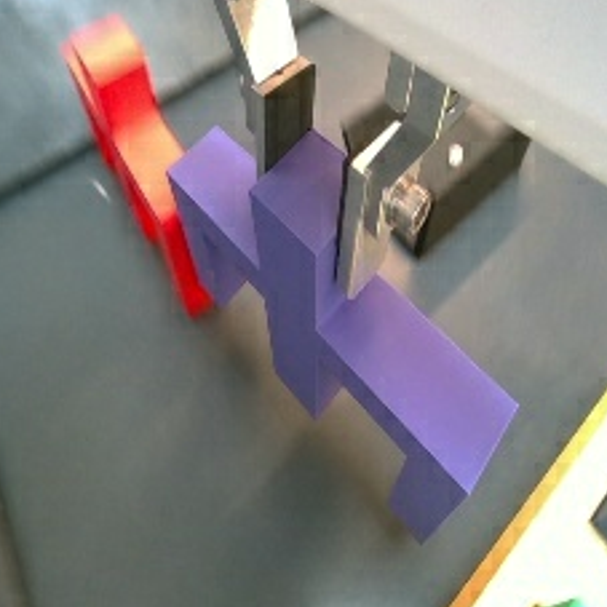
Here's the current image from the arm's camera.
What's the depth of the point at 292,84 in this frame?
0.138 m
i need the depth for the point at 562,180
0.334 m
Estimate depth: the point at 54,185.
0.329 m
ok so the point at 541,236 and the point at 359,525, which one is further away from the camera in this shot
The point at 541,236
the depth at the point at 525,493?
0.228 m
Any idea how far the point at 525,493 is from the point at 54,185?
0.367 m
